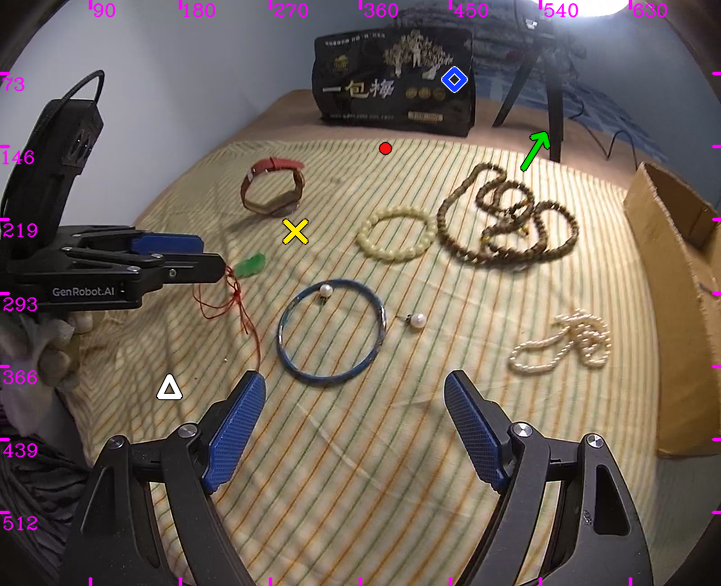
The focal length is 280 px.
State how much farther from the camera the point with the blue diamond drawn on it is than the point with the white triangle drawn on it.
It's 79 mm deeper.
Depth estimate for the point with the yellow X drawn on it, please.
227 mm from the camera.
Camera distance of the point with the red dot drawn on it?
The depth is 285 mm.
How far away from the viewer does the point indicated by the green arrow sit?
That's 291 mm.
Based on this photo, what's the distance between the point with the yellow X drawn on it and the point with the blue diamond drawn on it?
Roughly 273 mm.
